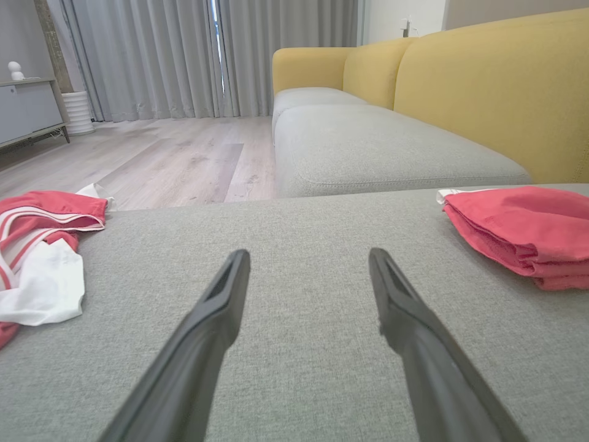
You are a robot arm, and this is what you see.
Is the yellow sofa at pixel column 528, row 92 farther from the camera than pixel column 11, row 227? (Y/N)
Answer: Y
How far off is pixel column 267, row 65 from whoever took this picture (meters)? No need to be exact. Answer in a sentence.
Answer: From where the picture was taken, pixel column 267, row 65 is about 3.34 meters away.
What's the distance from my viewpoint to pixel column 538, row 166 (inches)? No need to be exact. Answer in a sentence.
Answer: Pixel column 538, row 166 has a depth from the camera of 27 inches.
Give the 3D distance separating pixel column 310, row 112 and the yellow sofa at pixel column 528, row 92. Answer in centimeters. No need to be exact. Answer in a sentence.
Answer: The real-world distance between pixel column 310, row 112 and the yellow sofa at pixel column 528, row 92 is approximately 76 centimeters.
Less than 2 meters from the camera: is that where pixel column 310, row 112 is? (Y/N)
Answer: Y
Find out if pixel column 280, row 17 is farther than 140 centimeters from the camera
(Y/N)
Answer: Y
